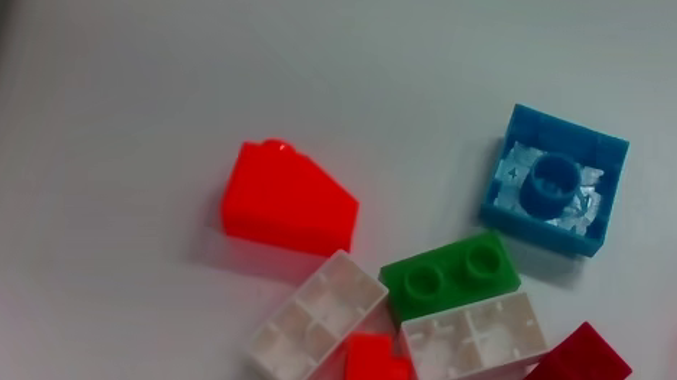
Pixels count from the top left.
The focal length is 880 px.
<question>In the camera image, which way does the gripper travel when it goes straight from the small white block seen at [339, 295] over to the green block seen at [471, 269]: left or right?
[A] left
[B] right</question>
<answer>[B] right</answer>
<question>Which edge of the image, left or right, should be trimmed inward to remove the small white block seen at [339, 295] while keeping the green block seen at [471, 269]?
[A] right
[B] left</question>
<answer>[B] left</answer>
